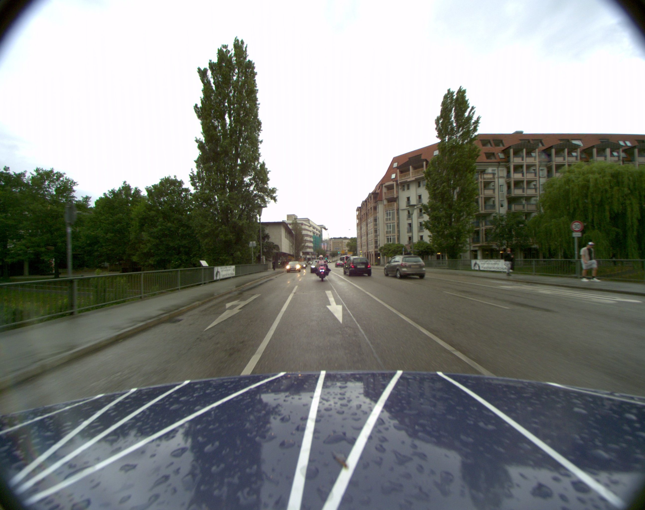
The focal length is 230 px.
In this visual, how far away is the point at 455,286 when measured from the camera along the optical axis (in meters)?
11.4

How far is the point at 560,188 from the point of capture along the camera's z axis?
30076 mm

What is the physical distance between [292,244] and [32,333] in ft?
196

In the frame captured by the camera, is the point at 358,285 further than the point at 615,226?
No

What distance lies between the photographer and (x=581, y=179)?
2824cm

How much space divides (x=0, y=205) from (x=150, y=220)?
20068 mm

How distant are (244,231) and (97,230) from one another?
1776 centimetres

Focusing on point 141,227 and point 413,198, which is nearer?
point 141,227

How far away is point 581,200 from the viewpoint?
28229 mm

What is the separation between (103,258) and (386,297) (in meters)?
35.5

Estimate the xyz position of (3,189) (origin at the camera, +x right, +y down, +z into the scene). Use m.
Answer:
(-41.33, -8.70, 29.23)

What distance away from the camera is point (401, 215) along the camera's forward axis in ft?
158

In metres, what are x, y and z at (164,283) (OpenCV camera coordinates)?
(-6.80, 1.11, 9.70)

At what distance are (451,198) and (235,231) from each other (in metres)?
29.5

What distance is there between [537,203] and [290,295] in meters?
44.4

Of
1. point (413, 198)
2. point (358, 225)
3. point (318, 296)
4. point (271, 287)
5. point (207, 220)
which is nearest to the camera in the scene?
point (318, 296)

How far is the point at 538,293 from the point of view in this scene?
29.3ft

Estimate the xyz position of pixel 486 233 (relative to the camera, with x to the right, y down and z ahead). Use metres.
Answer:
(31.15, -4.61, 43.44)

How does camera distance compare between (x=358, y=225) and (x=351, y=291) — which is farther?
(x=358, y=225)

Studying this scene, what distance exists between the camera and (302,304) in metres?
7.87

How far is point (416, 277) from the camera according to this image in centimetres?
1315

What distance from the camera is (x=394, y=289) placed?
10540mm

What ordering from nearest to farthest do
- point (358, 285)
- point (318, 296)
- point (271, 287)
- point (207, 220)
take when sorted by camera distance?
1. point (318, 296)
2. point (358, 285)
3. point (271, 287)
4. point (207, 220)
